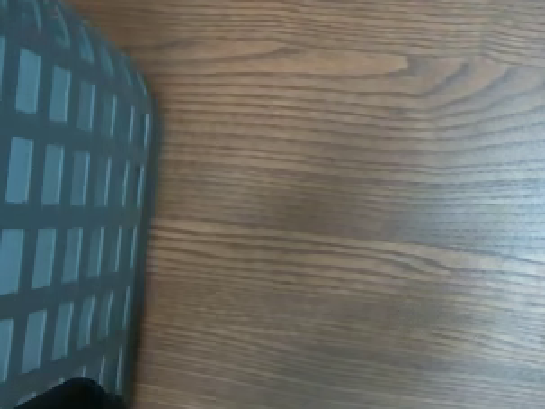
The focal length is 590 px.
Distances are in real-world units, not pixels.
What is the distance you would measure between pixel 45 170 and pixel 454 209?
231 millimetres

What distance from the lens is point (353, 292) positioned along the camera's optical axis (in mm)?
380

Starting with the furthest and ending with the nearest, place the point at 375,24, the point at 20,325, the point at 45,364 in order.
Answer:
the point at 375,24 > the point at 45,364 > the point at 20,325

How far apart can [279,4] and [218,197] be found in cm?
13.6

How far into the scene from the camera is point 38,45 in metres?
0.264

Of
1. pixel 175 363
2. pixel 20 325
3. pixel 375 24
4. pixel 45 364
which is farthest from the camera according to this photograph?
pixel 175 363

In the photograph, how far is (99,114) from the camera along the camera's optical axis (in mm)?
317

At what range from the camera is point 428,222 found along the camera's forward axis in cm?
36.8

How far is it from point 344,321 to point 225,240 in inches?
3.79

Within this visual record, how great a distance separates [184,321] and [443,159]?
204mm

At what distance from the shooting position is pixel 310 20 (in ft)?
1.300

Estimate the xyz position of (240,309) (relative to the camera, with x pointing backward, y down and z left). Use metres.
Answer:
(-0.401, 0.070, 0.019)

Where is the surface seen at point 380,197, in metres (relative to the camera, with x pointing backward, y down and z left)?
(-0.378, -0.005, -0.071)

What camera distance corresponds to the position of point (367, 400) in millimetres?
375

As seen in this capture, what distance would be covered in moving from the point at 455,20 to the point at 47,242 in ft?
0.888

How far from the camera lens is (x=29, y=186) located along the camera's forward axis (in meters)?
0.265

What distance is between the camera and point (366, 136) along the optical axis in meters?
0.382

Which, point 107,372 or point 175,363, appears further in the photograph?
point 175,363

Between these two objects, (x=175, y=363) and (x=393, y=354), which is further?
(x=175, y=363)

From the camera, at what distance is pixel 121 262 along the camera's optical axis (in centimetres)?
36.3

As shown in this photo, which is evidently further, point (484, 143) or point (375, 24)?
point (375, 24)

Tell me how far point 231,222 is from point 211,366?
0.097 meters

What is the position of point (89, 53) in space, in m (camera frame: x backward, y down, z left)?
(-0.305, -0.073, 0.086)
